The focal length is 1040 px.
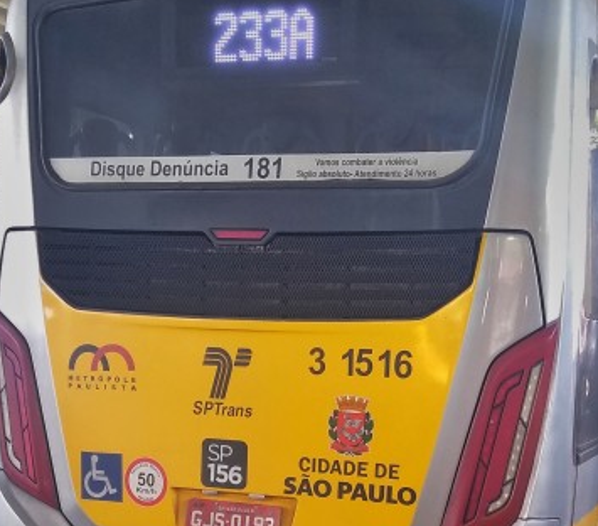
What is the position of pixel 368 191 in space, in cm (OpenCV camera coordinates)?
(27, -28, 410)

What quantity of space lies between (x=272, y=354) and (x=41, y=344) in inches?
43.8

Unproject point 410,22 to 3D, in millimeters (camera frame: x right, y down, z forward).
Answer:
(445, -957, 4175)

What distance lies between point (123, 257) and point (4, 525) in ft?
4.39

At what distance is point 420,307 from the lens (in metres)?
3.96

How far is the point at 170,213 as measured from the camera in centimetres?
442

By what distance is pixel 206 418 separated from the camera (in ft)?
14.0

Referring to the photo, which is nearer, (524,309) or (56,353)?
(524,309)

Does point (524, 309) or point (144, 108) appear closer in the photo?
point (524, 309)

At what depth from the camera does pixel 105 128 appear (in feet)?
15.2

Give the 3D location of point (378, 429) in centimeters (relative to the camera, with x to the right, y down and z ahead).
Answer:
(31, 64, 399)

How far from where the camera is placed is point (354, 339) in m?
4.05

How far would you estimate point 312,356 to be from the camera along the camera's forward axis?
4.11 metres

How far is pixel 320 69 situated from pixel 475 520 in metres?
1.90

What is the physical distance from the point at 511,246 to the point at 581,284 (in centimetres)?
45

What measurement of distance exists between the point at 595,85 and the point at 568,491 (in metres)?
1.71

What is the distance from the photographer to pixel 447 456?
12.8 ft

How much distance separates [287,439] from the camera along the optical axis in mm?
4131

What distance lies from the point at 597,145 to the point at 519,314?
1044 mm

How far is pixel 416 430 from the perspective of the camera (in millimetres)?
3930
